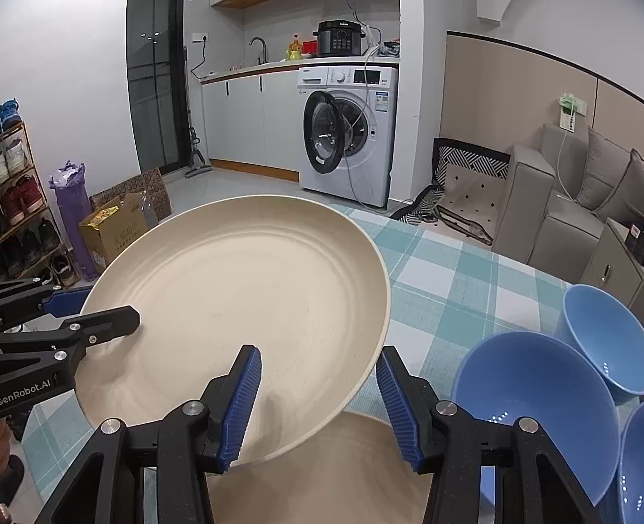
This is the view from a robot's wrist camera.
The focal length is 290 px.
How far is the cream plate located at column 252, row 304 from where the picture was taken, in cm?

17.3 cm

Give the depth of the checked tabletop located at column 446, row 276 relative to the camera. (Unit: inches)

16.1 in

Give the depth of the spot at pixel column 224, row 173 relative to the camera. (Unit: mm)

2355 mm

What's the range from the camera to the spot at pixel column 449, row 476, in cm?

4.9 cm

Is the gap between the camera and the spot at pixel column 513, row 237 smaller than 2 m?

yep

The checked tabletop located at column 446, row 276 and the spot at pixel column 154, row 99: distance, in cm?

256.1 cm

